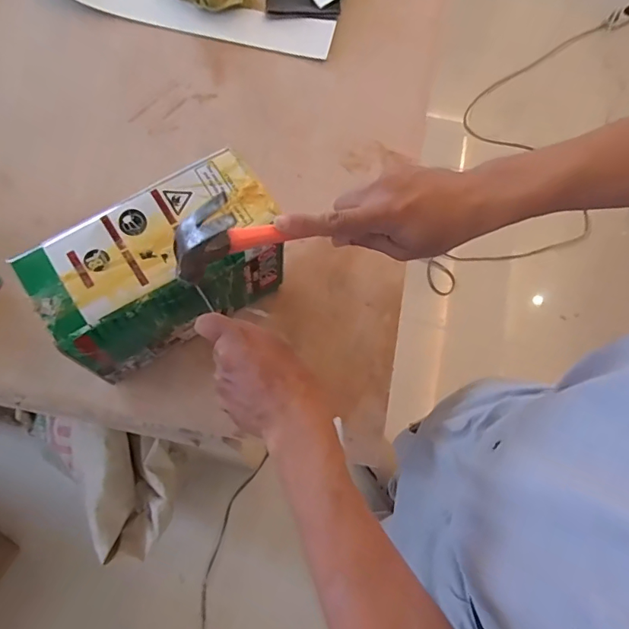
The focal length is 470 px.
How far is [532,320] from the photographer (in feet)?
4.67

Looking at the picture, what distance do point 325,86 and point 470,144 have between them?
1157mm

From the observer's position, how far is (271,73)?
0.70 metres

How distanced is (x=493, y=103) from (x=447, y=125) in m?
0.53

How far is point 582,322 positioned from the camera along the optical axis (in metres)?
1.43

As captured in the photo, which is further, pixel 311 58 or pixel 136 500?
pixel 136 500

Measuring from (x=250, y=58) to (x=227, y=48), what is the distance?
1.38 inches

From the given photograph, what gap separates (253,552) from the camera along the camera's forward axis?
114.5cm

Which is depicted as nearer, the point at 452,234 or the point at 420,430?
the point at 452,234

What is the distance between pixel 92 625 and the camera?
107.5 centimetres

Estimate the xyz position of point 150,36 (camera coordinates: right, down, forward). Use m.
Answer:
(-0.235, -0.397, 0.678)

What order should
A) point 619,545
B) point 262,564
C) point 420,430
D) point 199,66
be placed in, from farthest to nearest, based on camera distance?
point 262,564, point 199,66, point 420,430, point 619,545

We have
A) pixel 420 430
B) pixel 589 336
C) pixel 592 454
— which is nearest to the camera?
pixel 592 454

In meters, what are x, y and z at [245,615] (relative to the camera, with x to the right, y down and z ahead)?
(-0.169, 0.736, 1.105)

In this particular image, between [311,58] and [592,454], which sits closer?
[592,454]

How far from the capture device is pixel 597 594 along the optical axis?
20.3cm

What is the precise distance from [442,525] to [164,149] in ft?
1.91

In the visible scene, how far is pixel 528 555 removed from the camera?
26.0 centimetres

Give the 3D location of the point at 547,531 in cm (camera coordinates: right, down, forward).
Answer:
(12.8, 11.9, 25.6)

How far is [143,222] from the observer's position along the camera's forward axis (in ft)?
1.39

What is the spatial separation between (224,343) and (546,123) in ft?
6.46

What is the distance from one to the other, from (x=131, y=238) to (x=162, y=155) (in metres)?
0.28

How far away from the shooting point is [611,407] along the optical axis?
272mm
